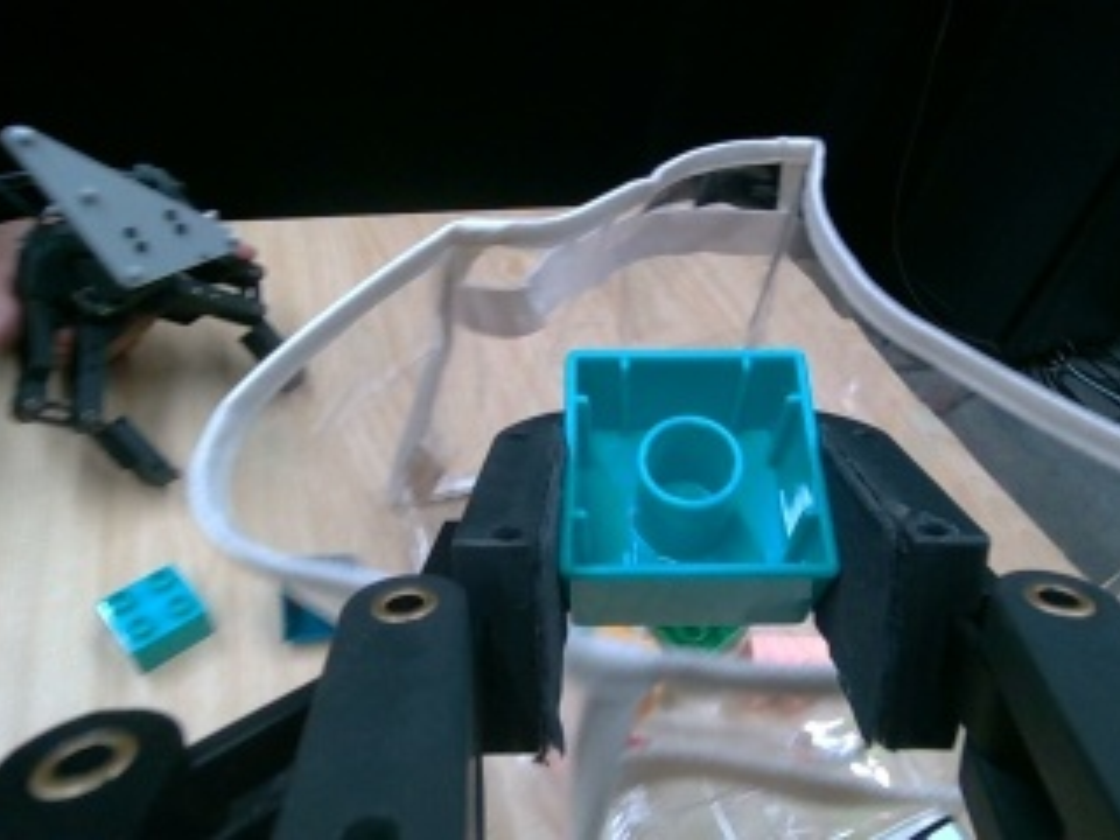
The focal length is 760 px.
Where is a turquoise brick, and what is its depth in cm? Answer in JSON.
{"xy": [155, 621], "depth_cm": 31.3}
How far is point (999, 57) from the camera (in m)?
1.37
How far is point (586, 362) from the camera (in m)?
0.11
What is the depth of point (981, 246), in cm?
156.1
